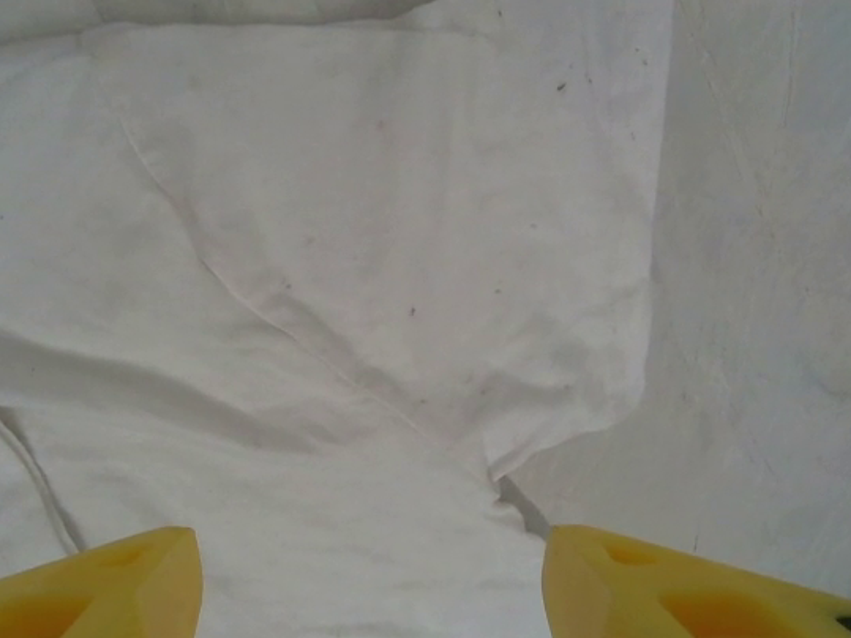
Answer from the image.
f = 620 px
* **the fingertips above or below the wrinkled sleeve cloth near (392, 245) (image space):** below
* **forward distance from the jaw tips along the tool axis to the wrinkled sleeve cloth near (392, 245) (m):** 0.13
